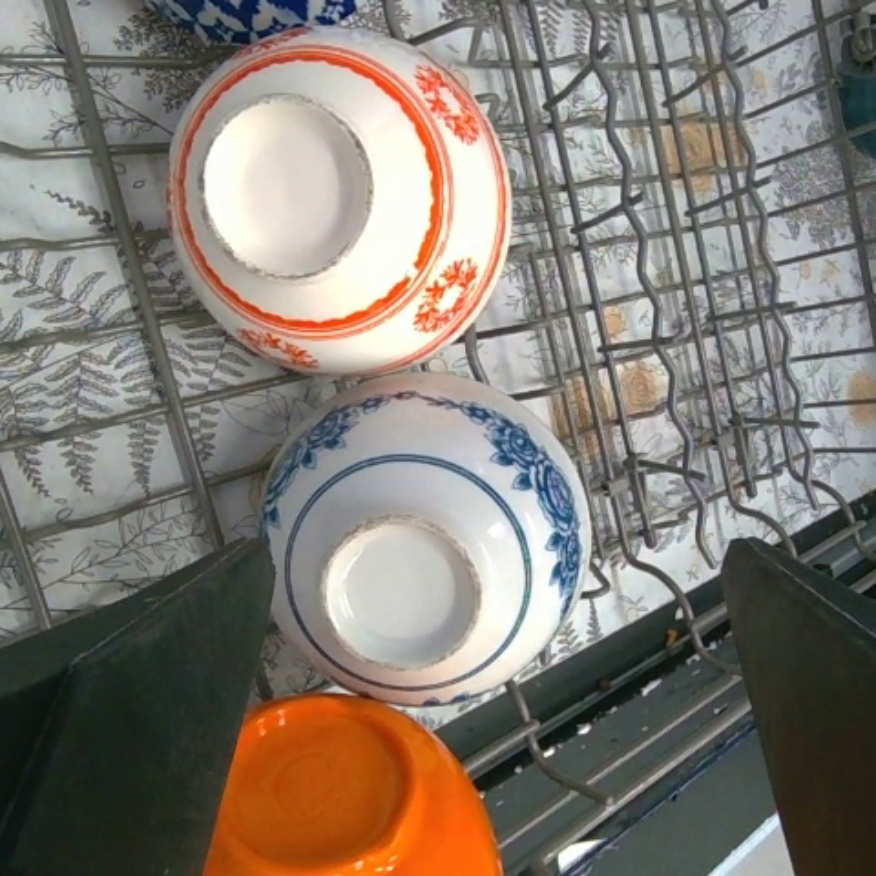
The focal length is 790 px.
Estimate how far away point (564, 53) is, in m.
0.383
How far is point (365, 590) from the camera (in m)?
0.227
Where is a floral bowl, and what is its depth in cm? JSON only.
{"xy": [426, 511], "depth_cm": 22.7}
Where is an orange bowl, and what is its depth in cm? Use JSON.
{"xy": [351, 792], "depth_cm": 20.8}
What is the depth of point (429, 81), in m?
0.229
